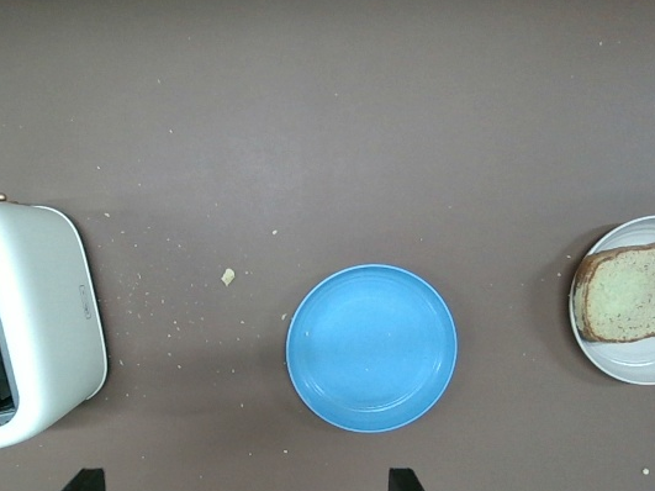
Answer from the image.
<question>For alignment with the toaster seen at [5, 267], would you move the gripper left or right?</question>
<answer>Left</answer>
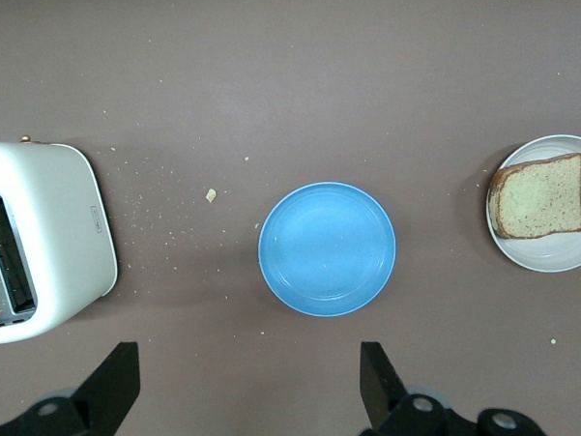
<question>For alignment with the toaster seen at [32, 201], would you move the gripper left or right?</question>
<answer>Left</answer>
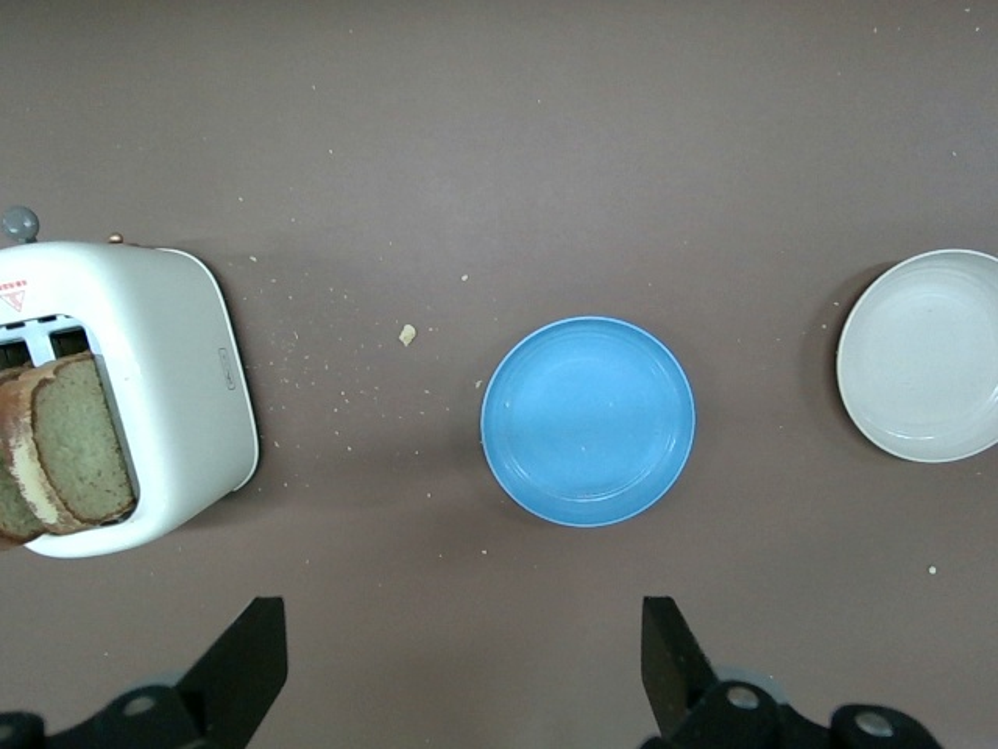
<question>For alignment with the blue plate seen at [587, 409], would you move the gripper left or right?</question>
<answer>Right</answer>
